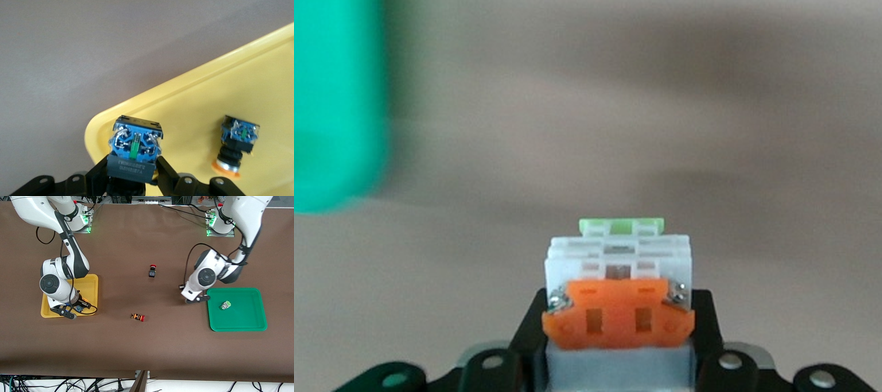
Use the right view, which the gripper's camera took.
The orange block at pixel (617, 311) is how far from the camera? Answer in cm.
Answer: It's roughly 12.4 cm from the lens.
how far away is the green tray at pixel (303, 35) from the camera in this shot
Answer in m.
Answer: Maybe 0.212 m.
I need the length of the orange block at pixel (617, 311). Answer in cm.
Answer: About 3.6 cm, I think.
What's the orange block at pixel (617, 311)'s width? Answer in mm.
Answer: My estimate is 18 mm.
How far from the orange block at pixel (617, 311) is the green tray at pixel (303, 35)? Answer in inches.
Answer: Around 7.1 in, point to point.
